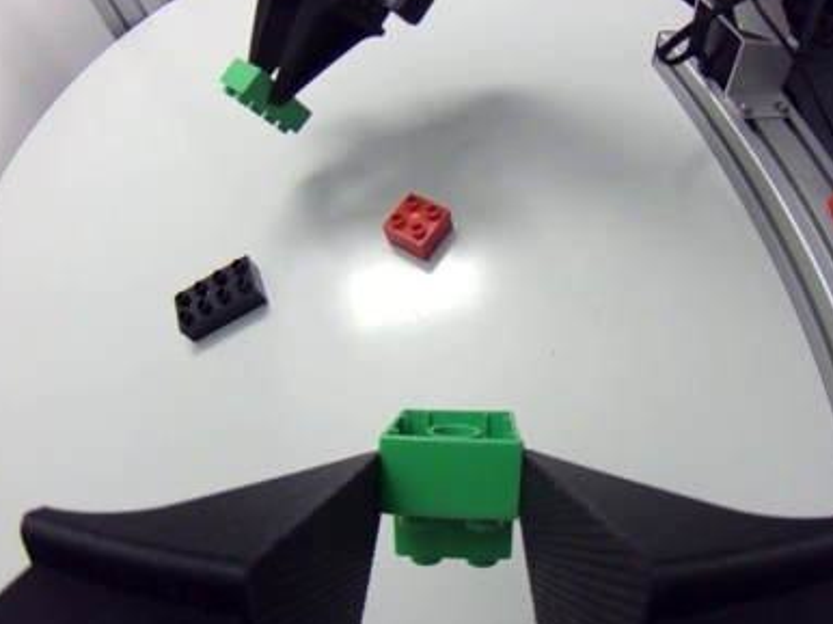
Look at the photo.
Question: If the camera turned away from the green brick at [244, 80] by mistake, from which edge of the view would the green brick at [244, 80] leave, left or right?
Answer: Left.

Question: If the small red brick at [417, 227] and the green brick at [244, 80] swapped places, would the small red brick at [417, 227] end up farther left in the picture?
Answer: Yes.

